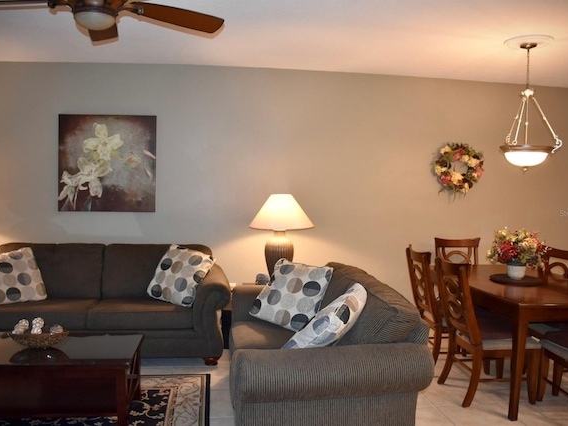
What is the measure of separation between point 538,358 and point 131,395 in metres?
2.60

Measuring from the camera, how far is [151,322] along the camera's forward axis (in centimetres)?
376

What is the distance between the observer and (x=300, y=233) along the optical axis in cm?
484

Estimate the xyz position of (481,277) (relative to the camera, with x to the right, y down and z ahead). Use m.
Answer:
(1.51, 0.49, 3.84)

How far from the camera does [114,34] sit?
2756mm

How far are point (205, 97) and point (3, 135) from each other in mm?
1883

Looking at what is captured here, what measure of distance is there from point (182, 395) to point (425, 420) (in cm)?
155

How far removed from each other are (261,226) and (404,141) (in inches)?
68.7

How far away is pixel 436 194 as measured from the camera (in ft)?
16.4

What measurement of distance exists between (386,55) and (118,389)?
3267 millimetres

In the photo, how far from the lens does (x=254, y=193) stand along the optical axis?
476 centimetres

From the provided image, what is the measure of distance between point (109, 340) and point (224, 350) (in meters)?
1.36

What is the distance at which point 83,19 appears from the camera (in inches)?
83.6

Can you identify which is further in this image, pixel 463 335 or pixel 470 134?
pixel 470 134

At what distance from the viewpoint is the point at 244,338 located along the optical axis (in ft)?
10.1

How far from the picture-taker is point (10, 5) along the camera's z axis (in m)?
2.36

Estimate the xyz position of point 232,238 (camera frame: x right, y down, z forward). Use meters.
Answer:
(-0.49, 0.24, 4.75)

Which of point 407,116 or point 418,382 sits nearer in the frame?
point 418,382

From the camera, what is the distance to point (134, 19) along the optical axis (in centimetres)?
345

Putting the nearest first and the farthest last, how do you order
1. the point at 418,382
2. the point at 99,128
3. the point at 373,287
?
the point at 418,382 → the point at 373,287 → the point at 99,128

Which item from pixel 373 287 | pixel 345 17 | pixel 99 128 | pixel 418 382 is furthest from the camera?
pixel 99 128

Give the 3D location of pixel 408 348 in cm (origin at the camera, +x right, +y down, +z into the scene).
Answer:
(59, 65, 238)

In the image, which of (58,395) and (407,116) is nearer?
(58,395)
